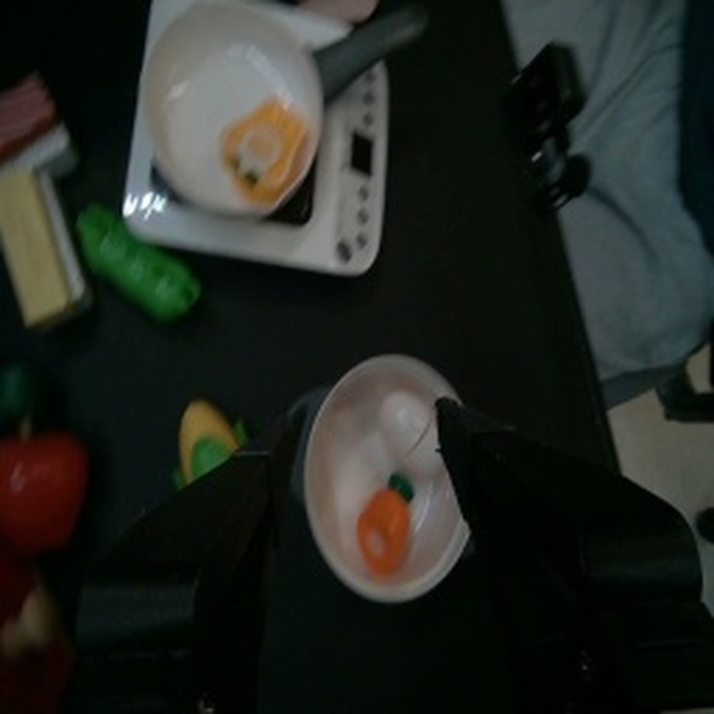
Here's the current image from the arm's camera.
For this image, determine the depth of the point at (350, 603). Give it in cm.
31.8 cm
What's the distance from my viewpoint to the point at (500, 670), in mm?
335 mm
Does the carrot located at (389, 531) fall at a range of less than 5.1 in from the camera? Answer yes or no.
no
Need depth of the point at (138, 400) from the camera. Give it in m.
0.302 m
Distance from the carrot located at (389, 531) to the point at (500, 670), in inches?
5.5 in
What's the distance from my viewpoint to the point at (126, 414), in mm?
300 mm
